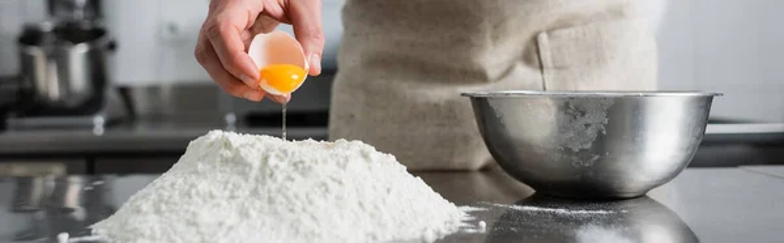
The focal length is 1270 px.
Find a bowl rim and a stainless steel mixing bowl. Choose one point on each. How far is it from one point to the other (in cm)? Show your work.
Bowl rim: at (589, 93), depth ≈ 106.2 cm
Stainless steel mixing bowl: at (591, 139), depth ≈ 105.6 cm
Gap in the image plane ≈ 3.8 cm
Depth gap = 106.2 - 105.6 = 0.6 cm
Straight-line distance = sqrt(gap in the image plane^2 + depth gap^2) = sqrt(3.8^2 + 0.6^2) = 3.8 cm
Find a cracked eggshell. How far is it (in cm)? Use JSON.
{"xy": [276, 54], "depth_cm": 108.3}
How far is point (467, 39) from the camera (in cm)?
134.1
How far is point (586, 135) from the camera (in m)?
1.055
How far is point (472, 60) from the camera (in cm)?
134.1
